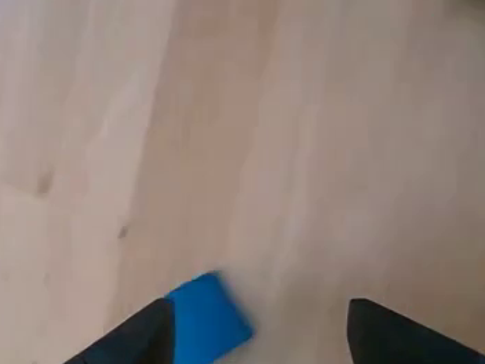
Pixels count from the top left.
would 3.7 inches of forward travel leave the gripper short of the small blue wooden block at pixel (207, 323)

No

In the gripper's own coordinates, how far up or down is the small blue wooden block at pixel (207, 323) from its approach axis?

1.0 inches down

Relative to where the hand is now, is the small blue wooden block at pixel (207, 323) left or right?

Left

